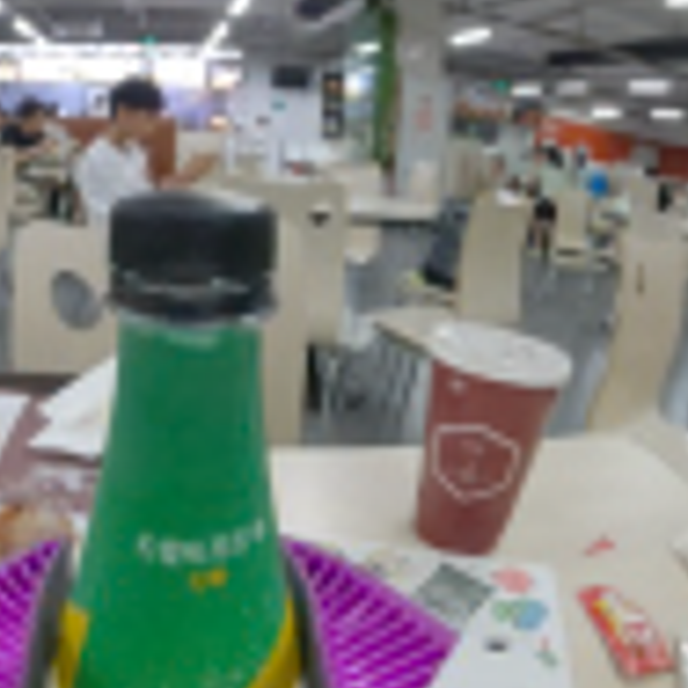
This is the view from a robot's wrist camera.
what is distance of the red paper cup located at 479,428 to the camera
Use centimetres. -> 34.3 centimeters
what is distance of the spot at 479,318 to the camera
Use centimetres. -> 184.8 centimeters
what is distance of the table located at 677,516 to the camera
Use centimetres. -> 43.3 centimeters
what is distance of the green plastic bottle located at 179,552 to the camera
Use centimetres. -> 9.4 centimeters
